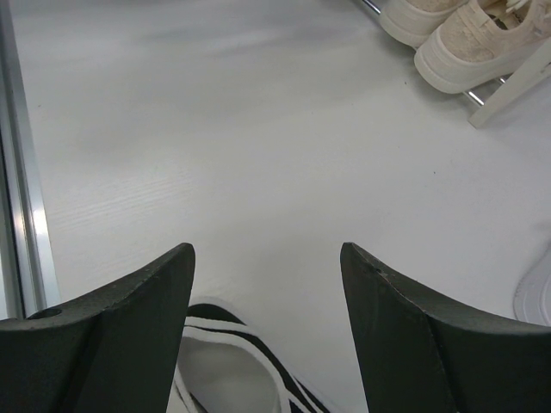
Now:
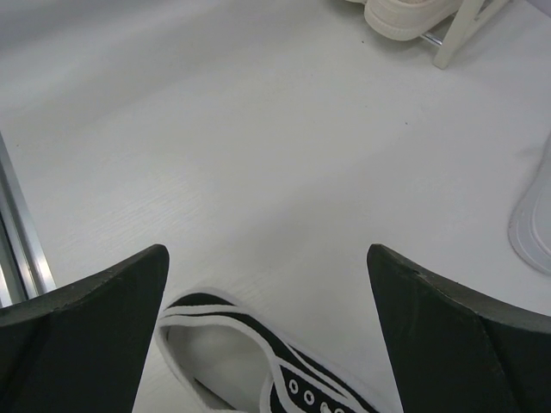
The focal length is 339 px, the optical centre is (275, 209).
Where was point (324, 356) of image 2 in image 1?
[319, 391]
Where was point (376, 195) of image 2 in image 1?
[395, 238]
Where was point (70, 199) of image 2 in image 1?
[86, 174]
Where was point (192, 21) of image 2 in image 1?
[243, 22]
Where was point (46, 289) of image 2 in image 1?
[43, 265]
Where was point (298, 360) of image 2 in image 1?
[302, 394]
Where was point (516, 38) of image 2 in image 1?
[548, 115]
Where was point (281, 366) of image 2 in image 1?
[290, 401]
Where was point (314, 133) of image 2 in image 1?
[345, 163]
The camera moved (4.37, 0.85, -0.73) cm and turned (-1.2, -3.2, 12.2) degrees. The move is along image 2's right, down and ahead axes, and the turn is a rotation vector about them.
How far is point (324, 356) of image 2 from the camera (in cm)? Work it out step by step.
Same point in image 1: (319, 391)
Lens distortion: small
With the camera's turn undone = (319, 391) rotated by (1.2, 3.2, -12.2) degrees = (375, 369)
Shift in x = 375 - 324 = 51 px
Pixels from centre = 375 - 275 = 100 px
Depth = (focal length * move right - pixels from centre * move ahead) / shift = (339 * 4.37 - 100 * (-0.73)) / 51 = (1481.43 - (-73)) / 51 = 1554.43 / 51 = 30.5 cm
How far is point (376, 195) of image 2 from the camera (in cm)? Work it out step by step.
Same point in image 1: (395, 238)
Lens distortion: small
With the camera's turn undone = (395, 238) rotated by (1.2, 3.2, -12.2) degrees = (419, 203)
Shift in x = 419 - 376 = 43 px
Pixels from centre = 419 - 275 = 144 px
Depth = (focal length * move right - pixels from centre * move ahead) / shift = (339 * 4.37 - 144 * (-0.73)) / 43 = (1481.43 - (-105.12)) / 43 = 1586.55 / 43 = 36.9 cm
